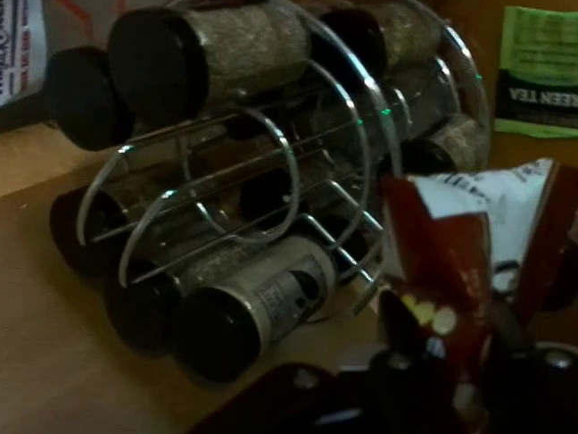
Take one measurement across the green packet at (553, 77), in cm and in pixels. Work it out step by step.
True size ≈ 7.5 cm
Edge pixels: (547, 137), (561, 12)
Size in pixels = √((561 − 547)² + (137 − 12)²) = 126 px
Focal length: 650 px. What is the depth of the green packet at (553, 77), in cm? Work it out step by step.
Distance from the camera = focal length × true size ÷ size in pixels = 650 × 7.5 ÷ 126 = 38.7 cm
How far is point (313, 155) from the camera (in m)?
0.360
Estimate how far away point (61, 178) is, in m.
0.411
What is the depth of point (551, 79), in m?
0.404
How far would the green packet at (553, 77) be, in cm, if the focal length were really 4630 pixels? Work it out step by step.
Distance from the camera = focal length × true size ÷ size in pixels = 4630 × 7.5 ÷ 126 = 275.6 cm
